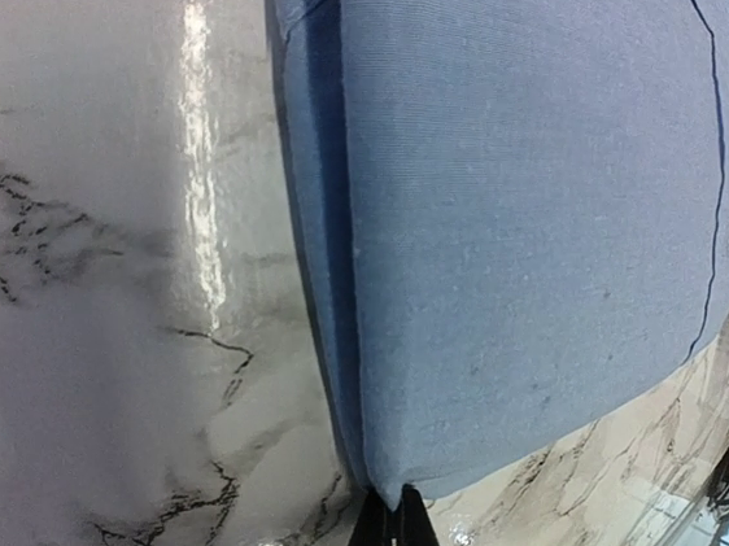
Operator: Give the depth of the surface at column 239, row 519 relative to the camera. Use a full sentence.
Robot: The z-distance from the camera to the surface at column 239, row 519 is 3.1in.
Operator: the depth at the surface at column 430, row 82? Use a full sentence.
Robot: The surface at column 430, row 82 is at a depth of 2.8in.
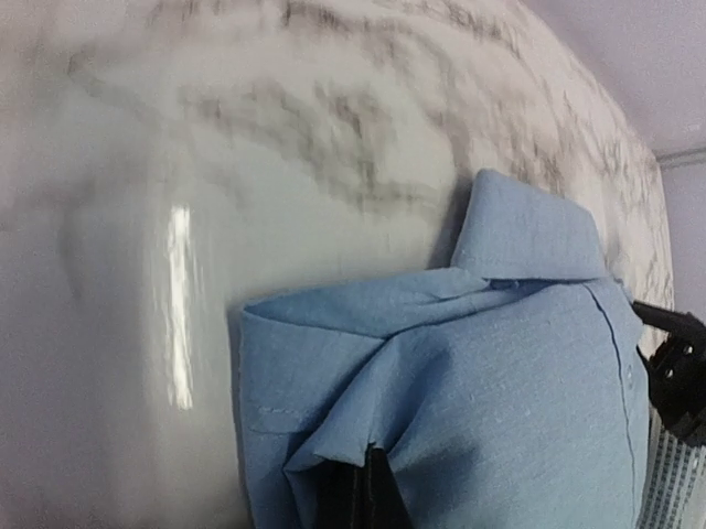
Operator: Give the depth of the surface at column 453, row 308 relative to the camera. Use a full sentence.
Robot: The z-distance from the camera to the surface at column 453, row 308 is 4.4in.
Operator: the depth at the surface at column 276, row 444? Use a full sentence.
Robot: The surface at column 276, row 444 is at a depth of 3.3in.
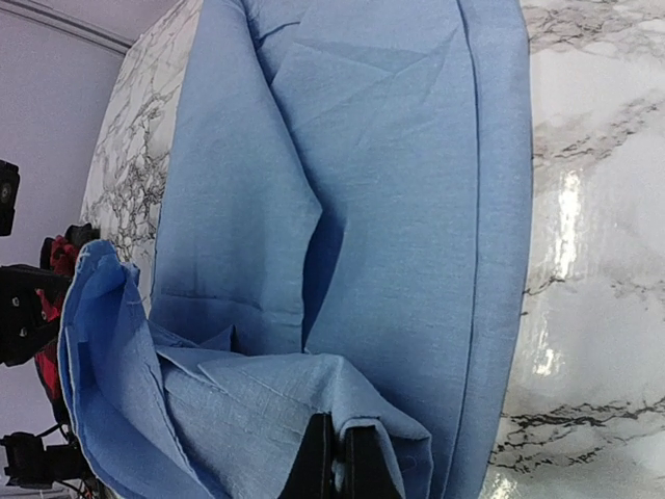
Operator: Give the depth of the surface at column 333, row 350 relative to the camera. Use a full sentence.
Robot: The z-distance from the camera to the surface at column 333, row 350 is 5.9in.
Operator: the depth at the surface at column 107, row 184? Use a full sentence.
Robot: The surface at column 107, row 184 is at a depth of 17.5in.
